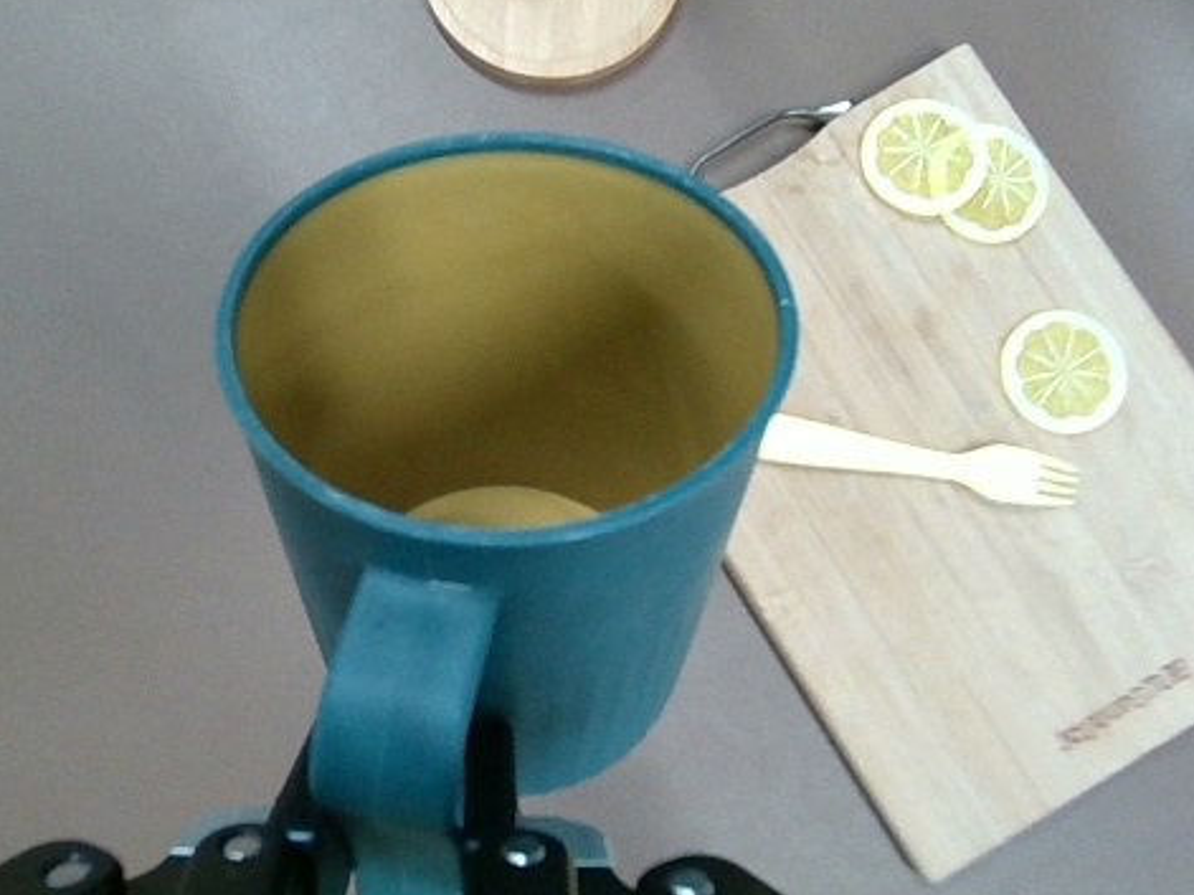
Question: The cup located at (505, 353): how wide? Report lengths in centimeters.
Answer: About 6.5 centimeters.

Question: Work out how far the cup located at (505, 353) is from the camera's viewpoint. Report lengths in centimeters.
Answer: About 19.0 centimeters.

